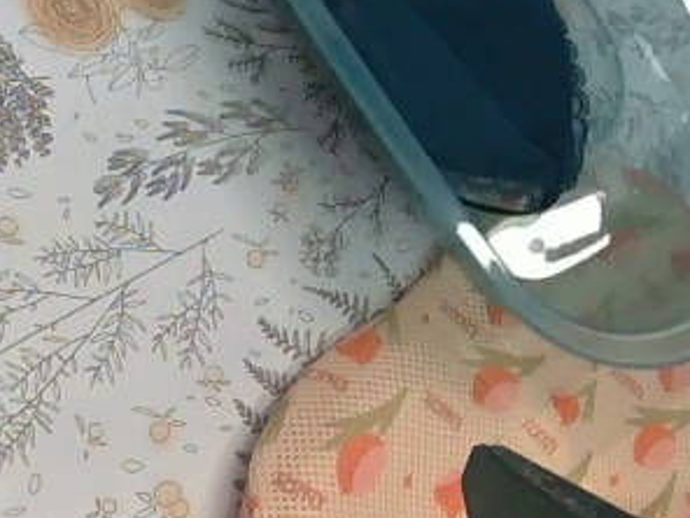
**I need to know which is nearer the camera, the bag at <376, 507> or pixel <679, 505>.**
The bag at <376, 507>

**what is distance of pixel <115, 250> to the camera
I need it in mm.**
353 mm

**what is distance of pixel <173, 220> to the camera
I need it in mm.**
372 mm

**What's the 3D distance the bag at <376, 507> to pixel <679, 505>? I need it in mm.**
177 mm

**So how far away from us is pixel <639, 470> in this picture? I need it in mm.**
453 mm

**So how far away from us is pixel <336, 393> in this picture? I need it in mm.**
371 mm

